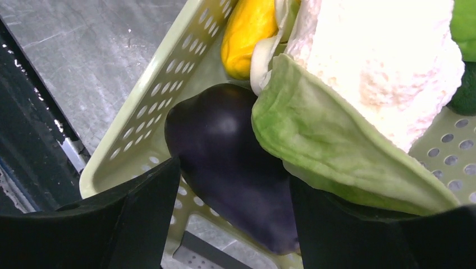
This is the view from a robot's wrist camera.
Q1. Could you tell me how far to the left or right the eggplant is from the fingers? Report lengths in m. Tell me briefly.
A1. 0.003 m right, more or less.

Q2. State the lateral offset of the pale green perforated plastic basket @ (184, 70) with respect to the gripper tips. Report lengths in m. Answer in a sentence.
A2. I'd say 0.031 m left.

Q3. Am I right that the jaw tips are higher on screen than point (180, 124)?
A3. No.

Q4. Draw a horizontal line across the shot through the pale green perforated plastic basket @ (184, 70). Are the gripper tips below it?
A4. Yes.

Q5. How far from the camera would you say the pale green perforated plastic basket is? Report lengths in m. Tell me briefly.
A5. 0.153 m from the camera.

